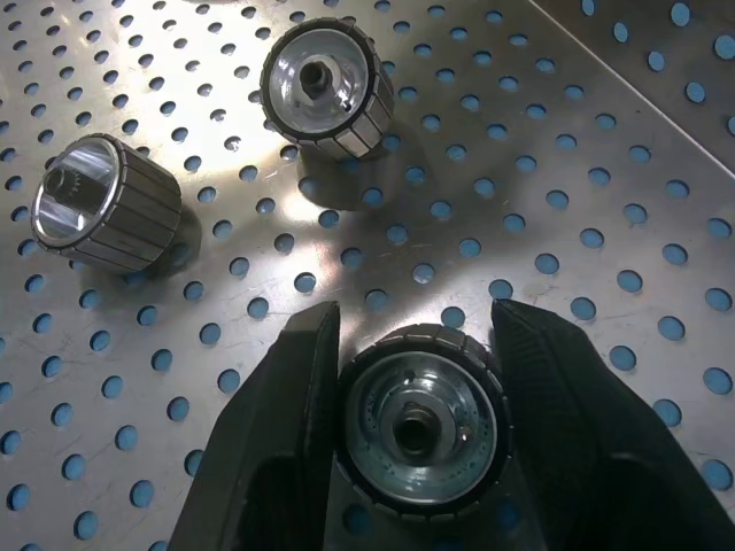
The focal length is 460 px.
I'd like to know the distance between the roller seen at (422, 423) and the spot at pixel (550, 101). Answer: It's about 4.1 inches.
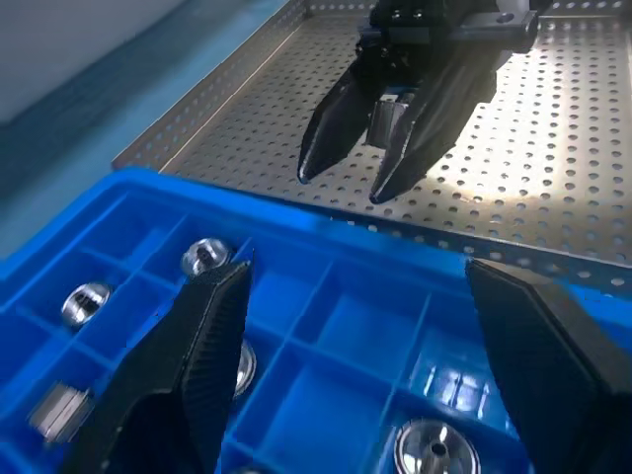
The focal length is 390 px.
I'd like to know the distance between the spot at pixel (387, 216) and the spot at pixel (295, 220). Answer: It's about 4.1 inches.
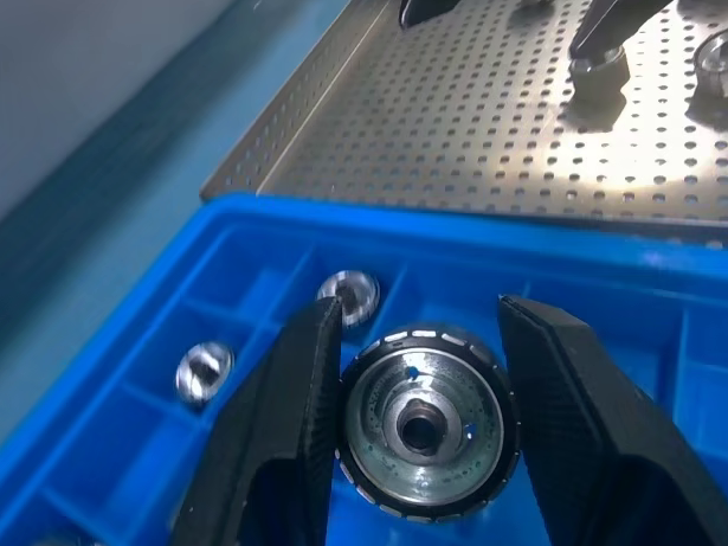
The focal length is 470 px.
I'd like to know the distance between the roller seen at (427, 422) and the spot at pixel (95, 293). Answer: It's about 13.1 inches.
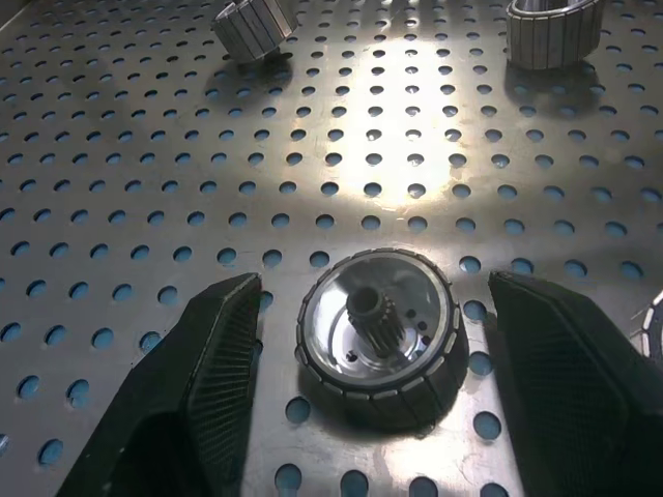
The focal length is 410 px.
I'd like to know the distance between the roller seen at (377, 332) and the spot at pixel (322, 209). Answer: It's about 2.5 inches.
